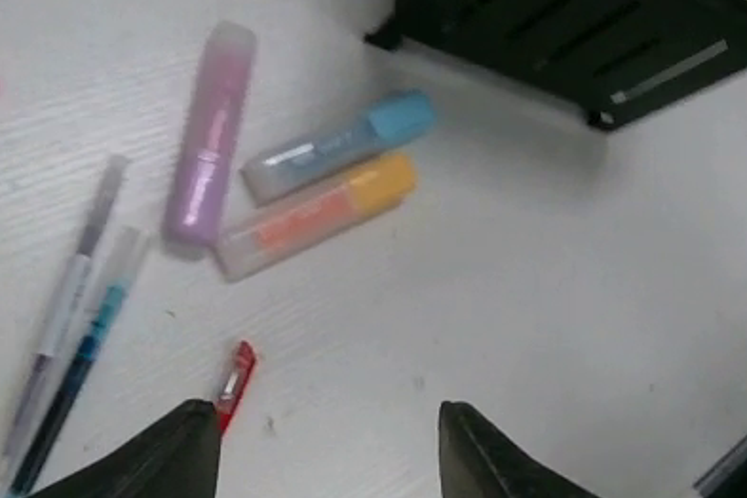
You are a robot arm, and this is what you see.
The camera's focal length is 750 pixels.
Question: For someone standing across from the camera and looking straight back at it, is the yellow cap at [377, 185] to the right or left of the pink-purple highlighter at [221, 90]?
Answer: left

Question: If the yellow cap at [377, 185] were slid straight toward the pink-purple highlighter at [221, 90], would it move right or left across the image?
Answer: left

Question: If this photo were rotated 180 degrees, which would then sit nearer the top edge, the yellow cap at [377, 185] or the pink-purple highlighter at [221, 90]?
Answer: the yellow cap

